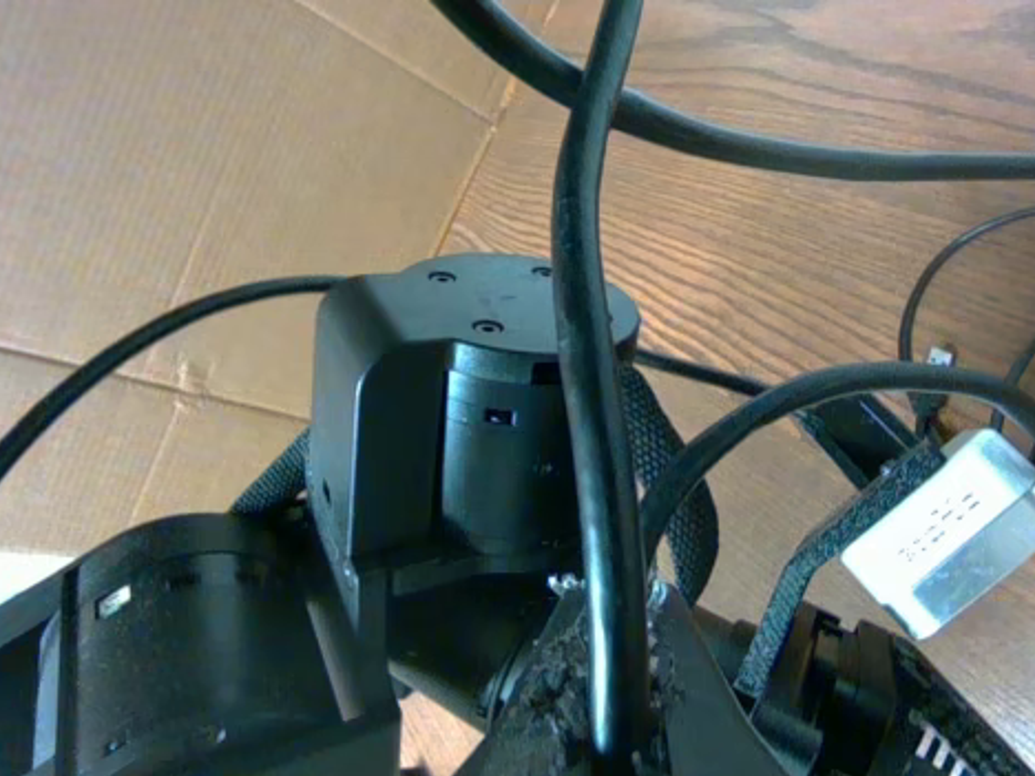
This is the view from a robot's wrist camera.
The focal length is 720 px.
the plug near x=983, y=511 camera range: 144 mm.
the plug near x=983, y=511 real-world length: 41 mm.
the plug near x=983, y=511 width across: 23 mm.
